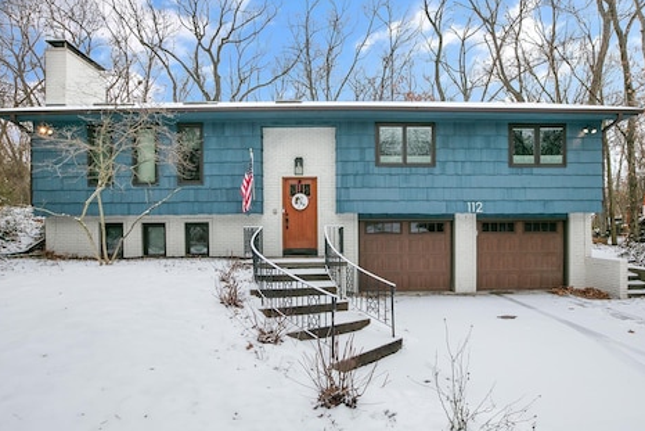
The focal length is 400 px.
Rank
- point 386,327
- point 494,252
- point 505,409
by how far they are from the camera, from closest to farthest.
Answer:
point 505,409
point 386,327
point 494,252

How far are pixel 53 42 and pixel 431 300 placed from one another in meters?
12.9

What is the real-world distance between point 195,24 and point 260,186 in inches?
623

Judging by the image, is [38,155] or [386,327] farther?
[38,155]

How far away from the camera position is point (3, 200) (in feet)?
38.6

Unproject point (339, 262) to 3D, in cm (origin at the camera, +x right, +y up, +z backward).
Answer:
(37, -98, -829)

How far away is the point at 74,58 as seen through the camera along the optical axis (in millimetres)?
12190

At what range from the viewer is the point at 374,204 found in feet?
37.5

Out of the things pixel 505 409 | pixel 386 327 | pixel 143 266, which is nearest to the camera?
pixel 505 409

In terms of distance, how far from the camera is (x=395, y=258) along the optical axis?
39.6ft

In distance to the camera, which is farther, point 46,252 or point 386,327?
point 46,252

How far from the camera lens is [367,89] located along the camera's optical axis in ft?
81.4

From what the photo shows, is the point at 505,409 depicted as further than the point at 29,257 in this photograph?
No

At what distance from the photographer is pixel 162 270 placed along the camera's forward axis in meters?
9.53

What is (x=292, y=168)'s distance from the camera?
1166 cm

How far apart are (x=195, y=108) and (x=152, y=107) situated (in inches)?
41.4

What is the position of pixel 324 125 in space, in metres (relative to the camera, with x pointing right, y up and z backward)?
(0.09, 2.58, -11.64)

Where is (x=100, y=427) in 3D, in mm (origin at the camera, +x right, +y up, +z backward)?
(-2007, -1924, -3689)

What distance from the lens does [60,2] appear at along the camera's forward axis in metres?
21.3

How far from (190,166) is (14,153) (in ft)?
46.9

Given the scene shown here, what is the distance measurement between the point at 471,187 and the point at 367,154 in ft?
10.5

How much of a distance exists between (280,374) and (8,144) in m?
22.0

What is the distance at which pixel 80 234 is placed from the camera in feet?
39.1
